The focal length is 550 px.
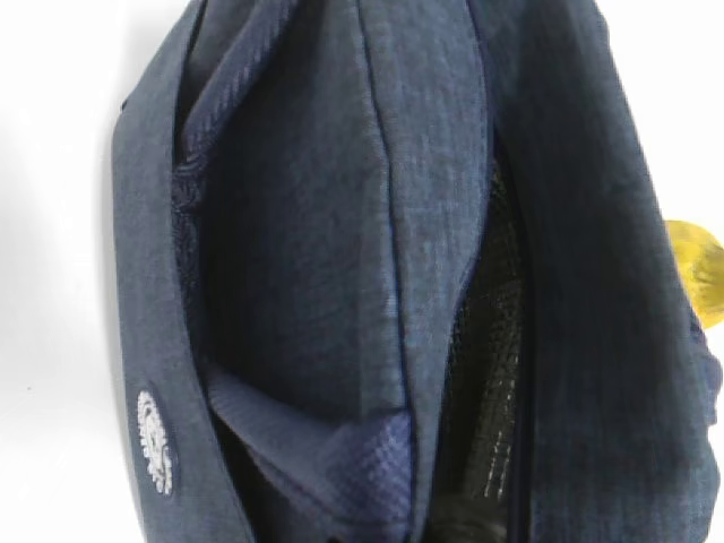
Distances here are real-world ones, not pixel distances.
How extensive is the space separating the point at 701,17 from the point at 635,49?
110mm

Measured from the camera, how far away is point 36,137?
0.285 m

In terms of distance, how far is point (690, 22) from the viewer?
0.509 meters

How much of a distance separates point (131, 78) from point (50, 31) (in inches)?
1.83

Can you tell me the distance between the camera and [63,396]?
0.859ft

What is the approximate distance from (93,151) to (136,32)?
76 millimetres

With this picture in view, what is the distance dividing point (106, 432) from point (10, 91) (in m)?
0.179

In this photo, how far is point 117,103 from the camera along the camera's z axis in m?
0.304

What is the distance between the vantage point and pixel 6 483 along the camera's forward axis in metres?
0.246

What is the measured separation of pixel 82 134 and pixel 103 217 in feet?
0.154

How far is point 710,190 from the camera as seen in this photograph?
18.18 inches

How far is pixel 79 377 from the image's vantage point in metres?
0.266

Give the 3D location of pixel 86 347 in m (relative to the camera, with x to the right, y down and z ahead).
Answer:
(-0.133, 0.046, 0.270)

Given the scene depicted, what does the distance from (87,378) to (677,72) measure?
503 millimetres

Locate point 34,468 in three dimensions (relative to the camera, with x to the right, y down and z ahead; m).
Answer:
(-0.147, 0.097, 0.251)

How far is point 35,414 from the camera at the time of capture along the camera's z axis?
0.840 ft

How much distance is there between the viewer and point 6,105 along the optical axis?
284mm

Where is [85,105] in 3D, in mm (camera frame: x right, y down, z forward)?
(-147, -78, 298)
